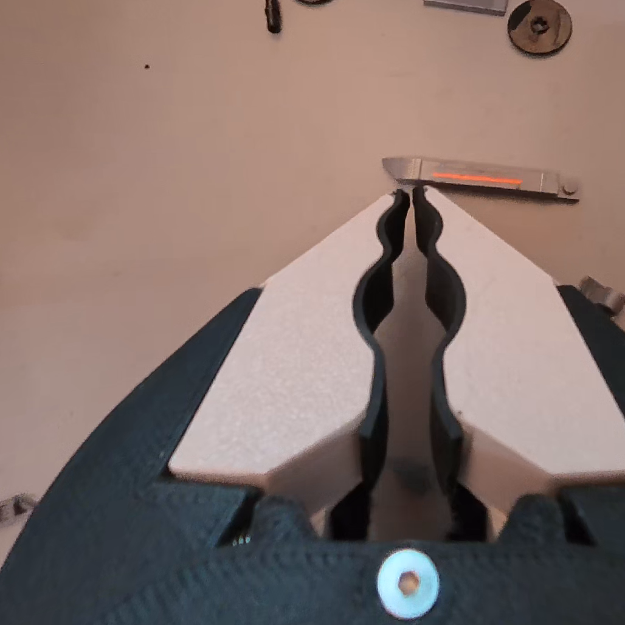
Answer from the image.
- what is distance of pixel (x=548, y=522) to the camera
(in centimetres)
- 5.7cm.
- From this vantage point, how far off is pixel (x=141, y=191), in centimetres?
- 19.9cm.
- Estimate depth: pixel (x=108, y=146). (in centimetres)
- 20.4cm.
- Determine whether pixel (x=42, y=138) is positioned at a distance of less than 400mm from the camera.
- Yes.
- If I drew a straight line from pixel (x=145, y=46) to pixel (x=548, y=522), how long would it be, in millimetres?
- 220mm.
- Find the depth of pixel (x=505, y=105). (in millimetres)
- 161mm.
